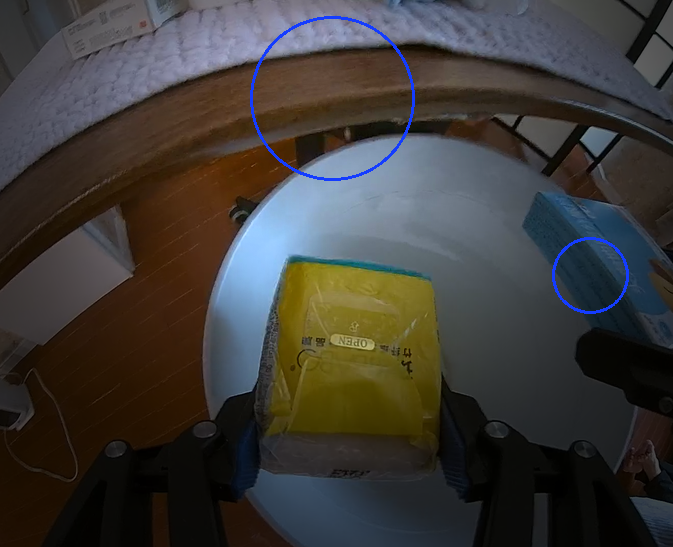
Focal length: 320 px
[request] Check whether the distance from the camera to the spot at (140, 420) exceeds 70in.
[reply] no
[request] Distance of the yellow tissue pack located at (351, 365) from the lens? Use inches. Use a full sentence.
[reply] The picture puts the yellow tissue pack located at (351, 365) at a depth of 3.5in.
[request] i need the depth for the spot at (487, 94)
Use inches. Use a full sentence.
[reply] The scene depth at the spot at (487, 94) is 3.9in.
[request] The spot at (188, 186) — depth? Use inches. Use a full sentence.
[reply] The spot at (188, 186) appears at a camera distance of 45.9in.
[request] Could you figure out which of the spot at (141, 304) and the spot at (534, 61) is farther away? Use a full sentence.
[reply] Checking the spot at (141, 304) against the spot at (534, 61), the farther from the camera turns out to be the spot at (141, 304).
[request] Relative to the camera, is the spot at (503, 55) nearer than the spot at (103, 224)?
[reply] yes
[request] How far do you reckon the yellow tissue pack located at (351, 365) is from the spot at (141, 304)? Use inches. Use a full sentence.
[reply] The Euclidean distance from the yellow tissue pack located at (351, 365) to the spot at (141, 304) measures 43.8in.
